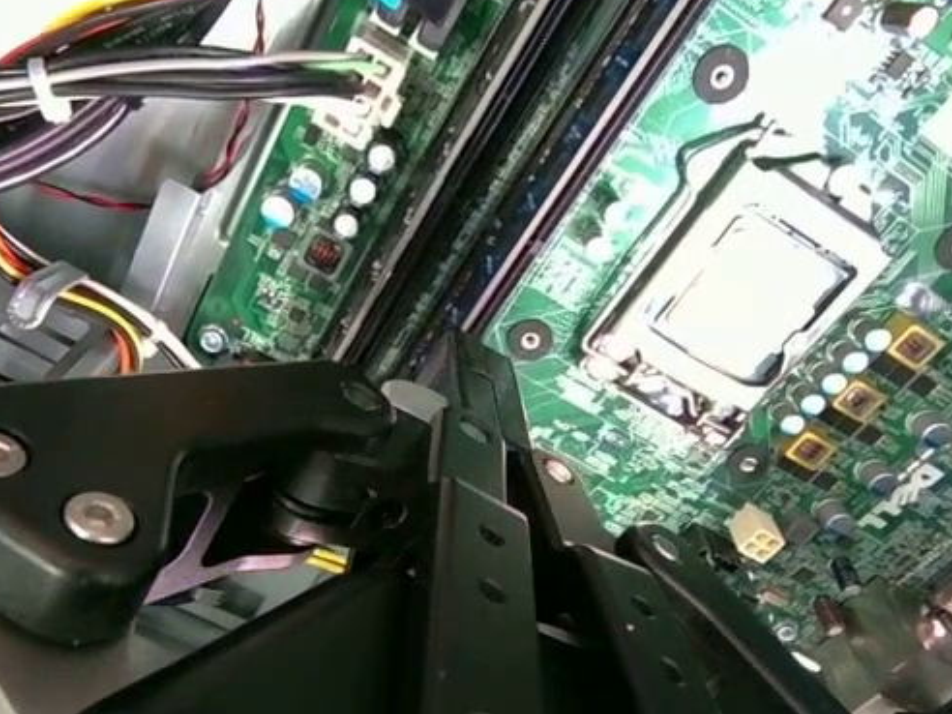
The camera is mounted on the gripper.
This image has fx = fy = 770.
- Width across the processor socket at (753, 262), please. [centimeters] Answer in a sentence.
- From the image, the width of the processor socket at (753, 262) is estimated at 6.5 centimeters.
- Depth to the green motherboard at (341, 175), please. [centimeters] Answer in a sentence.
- The camera sees the green motherboard at (341, 175) at a depth of 17.8 centimeters.
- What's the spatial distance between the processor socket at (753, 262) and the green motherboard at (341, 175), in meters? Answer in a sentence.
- The estimated distance from the green motherboard at (341, 175) to the processor socket at (753, 262) is 0.101 meters.
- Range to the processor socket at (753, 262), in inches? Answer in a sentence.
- Measured from the camera, the processor socket at (753, 262) is 7.2 inches away.
